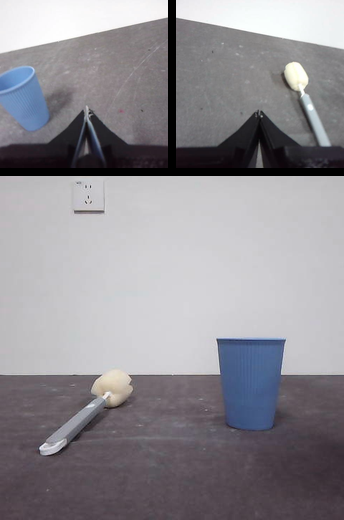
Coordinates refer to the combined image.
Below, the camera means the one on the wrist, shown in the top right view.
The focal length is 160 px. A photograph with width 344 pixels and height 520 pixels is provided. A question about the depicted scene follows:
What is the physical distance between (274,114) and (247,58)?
238 millimetres

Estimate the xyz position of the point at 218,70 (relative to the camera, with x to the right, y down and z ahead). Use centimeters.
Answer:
(-10.5, -3.4, 39.9)

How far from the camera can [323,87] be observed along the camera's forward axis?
465 millimetres

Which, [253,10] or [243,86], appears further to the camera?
[253,10]

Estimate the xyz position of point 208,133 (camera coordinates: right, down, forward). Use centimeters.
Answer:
(-8.0, 7.6, 24.7)

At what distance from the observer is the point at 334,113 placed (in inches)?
14.73

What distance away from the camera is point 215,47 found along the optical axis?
50.9 cm

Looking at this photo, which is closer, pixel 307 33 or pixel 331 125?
pixel 331 125

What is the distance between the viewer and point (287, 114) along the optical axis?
327 mm

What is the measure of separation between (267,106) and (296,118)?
0.064m

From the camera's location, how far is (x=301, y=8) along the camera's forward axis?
0.704 meters

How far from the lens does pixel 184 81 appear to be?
33.3 centimetres

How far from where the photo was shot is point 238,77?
39.8 centimetres

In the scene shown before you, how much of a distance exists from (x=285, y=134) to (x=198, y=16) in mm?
692

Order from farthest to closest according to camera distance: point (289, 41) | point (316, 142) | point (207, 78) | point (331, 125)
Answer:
point (289, 41) → point (207, 78) → point (331, 125) → point (316, 142)

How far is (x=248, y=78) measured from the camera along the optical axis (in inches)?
15.98

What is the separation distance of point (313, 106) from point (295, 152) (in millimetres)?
342
